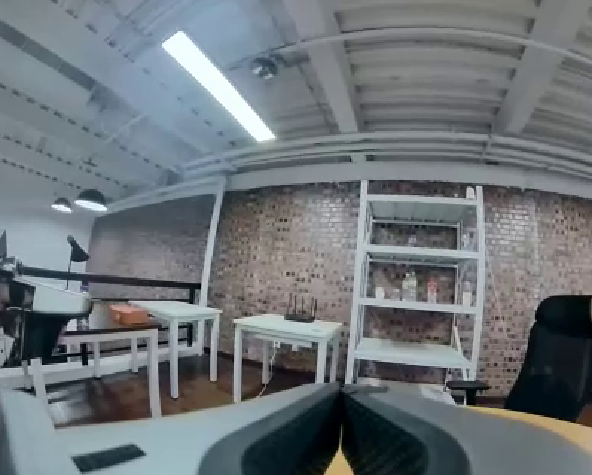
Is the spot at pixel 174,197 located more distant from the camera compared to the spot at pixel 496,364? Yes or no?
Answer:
yes
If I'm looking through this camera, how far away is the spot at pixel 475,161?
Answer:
about 1.94 meters
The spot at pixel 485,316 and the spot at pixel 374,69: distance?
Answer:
about 2.46 meters
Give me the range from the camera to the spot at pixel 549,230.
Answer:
about 1.45 meters
